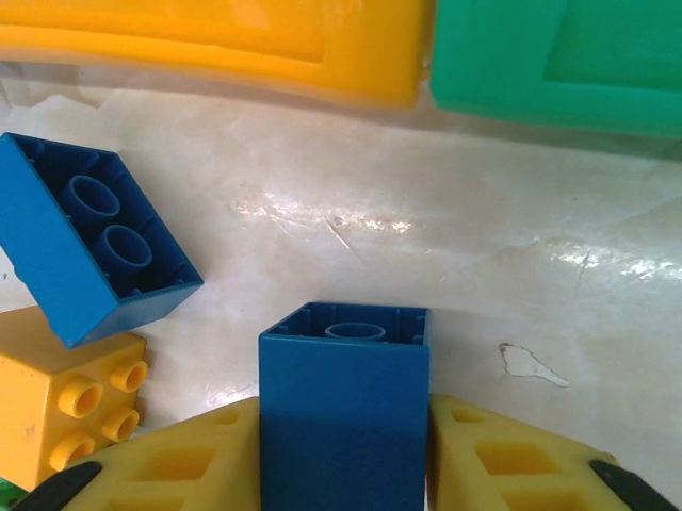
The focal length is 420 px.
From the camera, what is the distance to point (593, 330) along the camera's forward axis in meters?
0.09

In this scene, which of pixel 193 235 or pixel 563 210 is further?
pixel 193 235

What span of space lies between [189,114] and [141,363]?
72 mm

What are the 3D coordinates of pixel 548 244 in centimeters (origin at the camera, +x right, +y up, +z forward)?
(4.7, 0.4, 9.4)

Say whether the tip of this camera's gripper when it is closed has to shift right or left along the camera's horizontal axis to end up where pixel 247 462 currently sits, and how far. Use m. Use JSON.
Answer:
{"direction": "left", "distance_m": 0.017}

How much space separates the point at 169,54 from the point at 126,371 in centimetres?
8.3

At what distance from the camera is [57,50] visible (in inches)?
3.36

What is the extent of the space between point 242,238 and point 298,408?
54 millimetres

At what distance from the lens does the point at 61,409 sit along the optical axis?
10.1cm

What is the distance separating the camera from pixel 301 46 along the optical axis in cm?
6.9

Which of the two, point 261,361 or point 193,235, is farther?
point 193,235

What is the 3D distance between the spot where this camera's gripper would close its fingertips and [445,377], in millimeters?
28

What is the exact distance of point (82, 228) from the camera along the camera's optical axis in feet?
0.33

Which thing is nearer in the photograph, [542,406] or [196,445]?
[196,445]

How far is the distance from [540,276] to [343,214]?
49 millimetres

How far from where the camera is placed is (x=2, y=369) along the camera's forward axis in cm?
10.0

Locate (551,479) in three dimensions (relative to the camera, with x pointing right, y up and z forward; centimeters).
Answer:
(3.0, -3.1, 5.9)

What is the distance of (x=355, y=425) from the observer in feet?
0.24

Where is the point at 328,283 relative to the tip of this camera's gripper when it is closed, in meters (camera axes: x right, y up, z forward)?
(-0.004, 0.029, 0.015)

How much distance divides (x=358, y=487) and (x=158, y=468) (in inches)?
1.37

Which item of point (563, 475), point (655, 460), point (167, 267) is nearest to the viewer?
point (563, 475)

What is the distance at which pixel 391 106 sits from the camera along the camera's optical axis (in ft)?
0.24

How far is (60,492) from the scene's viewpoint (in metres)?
0.06

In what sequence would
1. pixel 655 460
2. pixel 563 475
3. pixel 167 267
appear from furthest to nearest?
1. pixel 167 267
2. pixel 655 460
3. pixel 563 475

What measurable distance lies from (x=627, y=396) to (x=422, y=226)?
0.194 feet

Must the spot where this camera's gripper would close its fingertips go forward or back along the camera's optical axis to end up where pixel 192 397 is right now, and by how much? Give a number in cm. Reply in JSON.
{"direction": "forward", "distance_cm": 3.0}

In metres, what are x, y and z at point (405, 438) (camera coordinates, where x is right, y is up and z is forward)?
(0.011, -0.031, 0.073)
